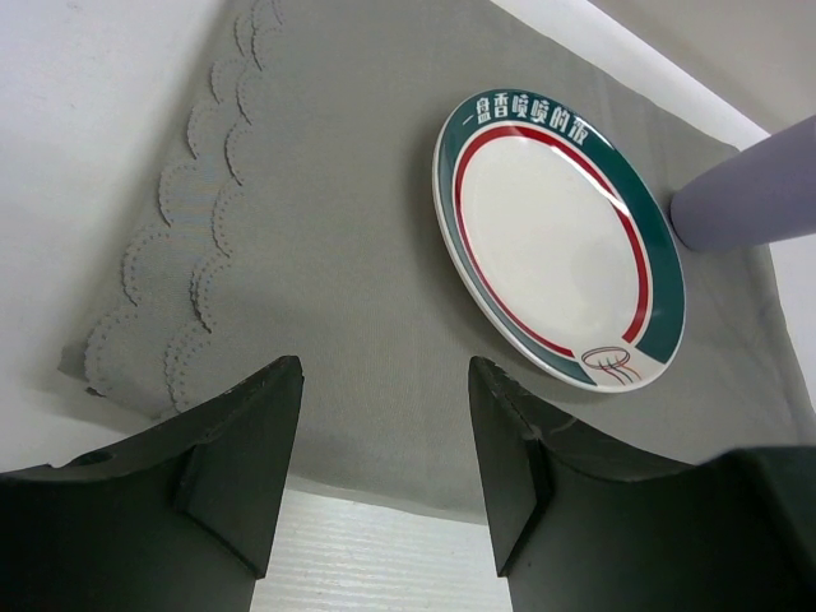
Give the horizontal offset in the image from the fingertips to the plate at pixel column 561, row 235. 10.3 cm to the right
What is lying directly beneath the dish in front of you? A grey cloth
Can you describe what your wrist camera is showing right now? I see a plate with Chinese writing along its rim, lying on a piece of cloth with a scalloped edge. A smooth, rounded purple object comes into view from the right. My two dark gripper fingers are visible at the bottom.
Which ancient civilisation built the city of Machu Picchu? The Inca
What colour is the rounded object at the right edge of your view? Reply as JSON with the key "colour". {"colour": "purple"}
